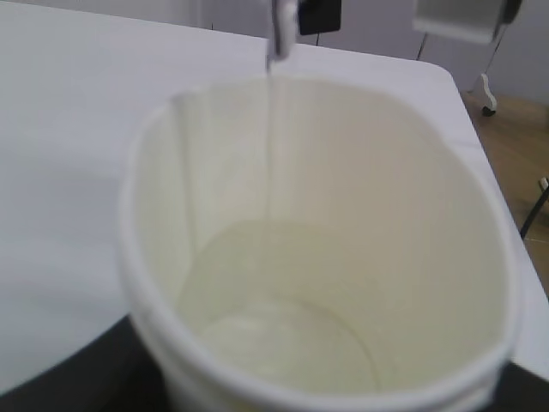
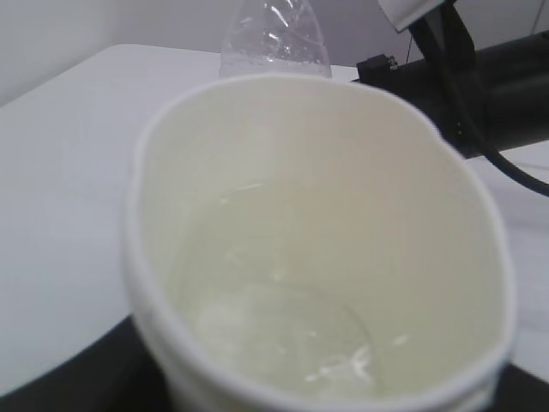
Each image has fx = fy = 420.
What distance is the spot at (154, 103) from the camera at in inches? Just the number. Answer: 17.2
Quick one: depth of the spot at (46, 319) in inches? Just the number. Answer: 9.0
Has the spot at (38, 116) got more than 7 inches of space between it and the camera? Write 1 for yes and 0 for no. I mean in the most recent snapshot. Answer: 1
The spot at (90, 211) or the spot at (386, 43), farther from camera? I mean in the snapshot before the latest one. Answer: spot at (386, 43)
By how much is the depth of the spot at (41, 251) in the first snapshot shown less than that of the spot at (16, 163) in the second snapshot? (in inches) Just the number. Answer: 4.6
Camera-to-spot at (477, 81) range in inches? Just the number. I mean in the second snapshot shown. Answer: 8.0
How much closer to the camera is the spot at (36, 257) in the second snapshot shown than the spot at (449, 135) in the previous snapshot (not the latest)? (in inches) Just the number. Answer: 3.7
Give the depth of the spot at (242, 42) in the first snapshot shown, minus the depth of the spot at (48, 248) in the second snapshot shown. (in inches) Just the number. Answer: 8.0
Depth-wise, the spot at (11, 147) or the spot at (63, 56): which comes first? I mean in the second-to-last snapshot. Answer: spot at (11, 147)
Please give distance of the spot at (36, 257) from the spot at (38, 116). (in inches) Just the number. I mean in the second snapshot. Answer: 7.9
